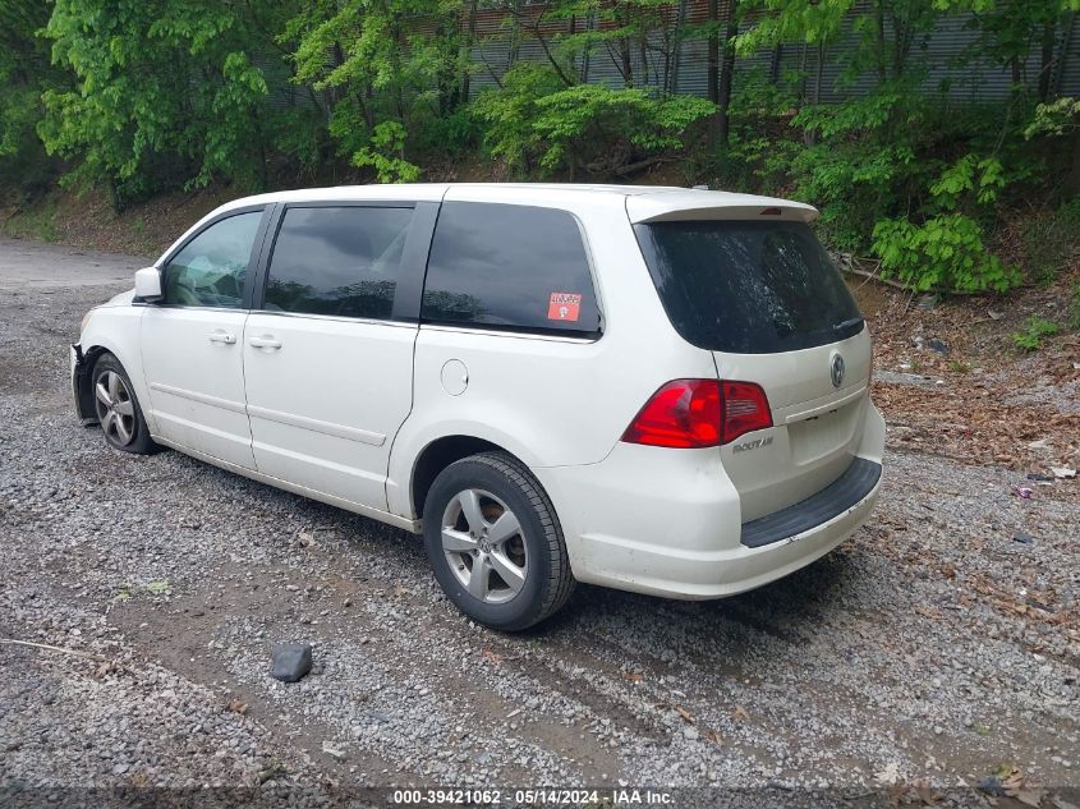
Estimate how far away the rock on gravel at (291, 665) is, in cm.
332.8
